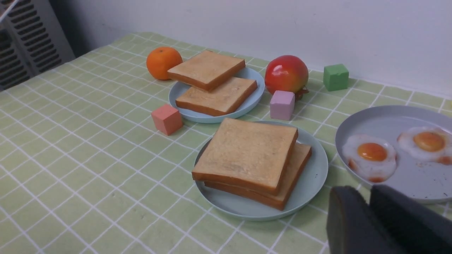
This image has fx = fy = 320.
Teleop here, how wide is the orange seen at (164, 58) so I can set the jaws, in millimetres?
75 millimetres
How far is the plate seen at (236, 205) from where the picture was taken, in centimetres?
41.6 centimetres
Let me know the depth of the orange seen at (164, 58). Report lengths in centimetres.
67.4 centimetres
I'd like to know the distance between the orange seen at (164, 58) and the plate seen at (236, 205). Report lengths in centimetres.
38.9 centimetres
